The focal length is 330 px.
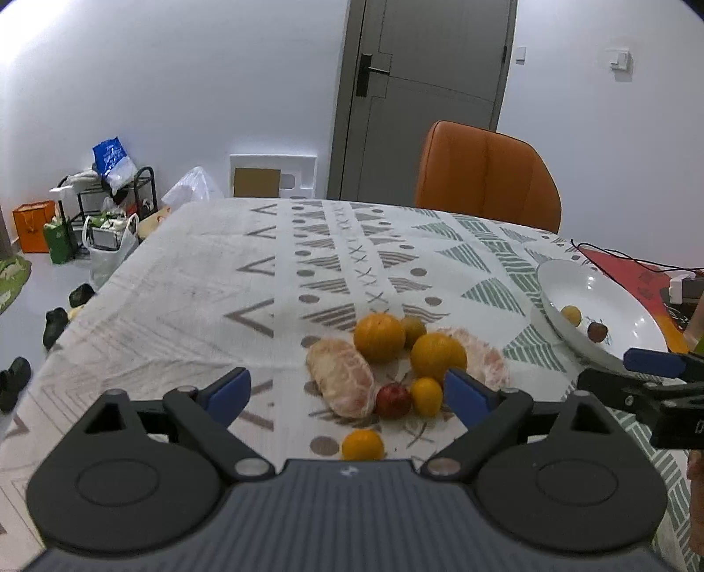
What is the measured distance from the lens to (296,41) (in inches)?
48.68

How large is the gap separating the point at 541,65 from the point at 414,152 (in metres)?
0.855

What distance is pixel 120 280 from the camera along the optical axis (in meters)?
0.290

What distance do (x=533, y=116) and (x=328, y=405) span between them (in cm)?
163.6

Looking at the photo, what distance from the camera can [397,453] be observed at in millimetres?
188

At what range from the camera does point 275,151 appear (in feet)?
5.128

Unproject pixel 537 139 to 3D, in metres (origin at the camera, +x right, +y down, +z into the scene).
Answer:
(0.881, -0.726, 1.223)

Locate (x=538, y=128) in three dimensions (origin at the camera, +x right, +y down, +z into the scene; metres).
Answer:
(0.887, -0.775, 1.196)

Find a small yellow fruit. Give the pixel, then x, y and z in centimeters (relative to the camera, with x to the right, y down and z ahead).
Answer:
(427, 396), at (5.3, 6.9, 20.9)

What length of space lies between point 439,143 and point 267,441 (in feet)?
2.425

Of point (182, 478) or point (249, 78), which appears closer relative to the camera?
point (182, 478)

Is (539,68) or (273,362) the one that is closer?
(273,362)

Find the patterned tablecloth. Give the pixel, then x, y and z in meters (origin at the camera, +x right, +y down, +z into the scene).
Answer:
[185,282], at (-0.165, -0.012, 0.303)

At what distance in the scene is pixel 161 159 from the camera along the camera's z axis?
4.872 feet

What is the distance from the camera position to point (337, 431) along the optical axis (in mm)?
199

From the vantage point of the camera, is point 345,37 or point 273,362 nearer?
point 273,362

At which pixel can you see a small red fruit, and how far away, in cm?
[393,399], 20.6 cm

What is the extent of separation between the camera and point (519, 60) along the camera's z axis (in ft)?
3.999

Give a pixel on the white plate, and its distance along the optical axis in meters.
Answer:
[625,299], 0.336 meters

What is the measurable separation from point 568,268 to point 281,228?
393mm

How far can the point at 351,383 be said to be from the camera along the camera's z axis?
0.214 meters
